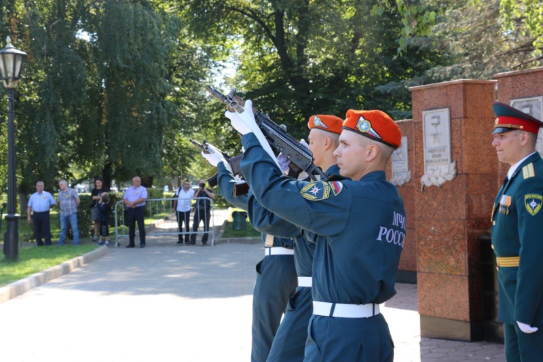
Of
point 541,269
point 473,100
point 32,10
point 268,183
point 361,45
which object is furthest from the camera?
point 361,45

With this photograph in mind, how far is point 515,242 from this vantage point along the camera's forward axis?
4.32m

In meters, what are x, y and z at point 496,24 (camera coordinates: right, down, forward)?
(6.08, -4.22, 18.69)

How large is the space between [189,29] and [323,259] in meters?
26.0

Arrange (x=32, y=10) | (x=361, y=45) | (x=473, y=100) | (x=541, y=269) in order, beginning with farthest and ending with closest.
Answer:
(x=361, y=45), (x=32, y=10), (x=473, y=100), (x=541, y=269)

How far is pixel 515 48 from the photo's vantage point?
18734mm

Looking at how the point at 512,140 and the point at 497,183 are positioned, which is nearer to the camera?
the point at 512,140

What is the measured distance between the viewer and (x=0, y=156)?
3353cm

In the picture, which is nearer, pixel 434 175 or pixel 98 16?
pixel 434 175

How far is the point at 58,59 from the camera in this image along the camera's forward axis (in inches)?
849

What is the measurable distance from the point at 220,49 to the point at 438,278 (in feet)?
94.2

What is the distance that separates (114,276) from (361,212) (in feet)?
36.4

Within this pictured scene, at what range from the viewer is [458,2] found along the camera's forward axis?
2055 cm

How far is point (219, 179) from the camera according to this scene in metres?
4.51

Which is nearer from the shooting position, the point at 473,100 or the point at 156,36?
the point at 473,100

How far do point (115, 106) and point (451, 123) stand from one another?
17.5m

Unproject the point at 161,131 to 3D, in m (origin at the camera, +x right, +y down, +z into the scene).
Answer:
(-3.82, -1.72, 23.97)

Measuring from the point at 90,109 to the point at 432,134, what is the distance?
1851 cm

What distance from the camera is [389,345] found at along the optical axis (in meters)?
3.27

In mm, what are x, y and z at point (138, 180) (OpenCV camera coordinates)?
(-3820, -19, 19797)

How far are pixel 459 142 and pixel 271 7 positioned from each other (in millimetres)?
19516

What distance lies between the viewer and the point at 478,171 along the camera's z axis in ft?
24.0

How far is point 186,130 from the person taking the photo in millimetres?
32875
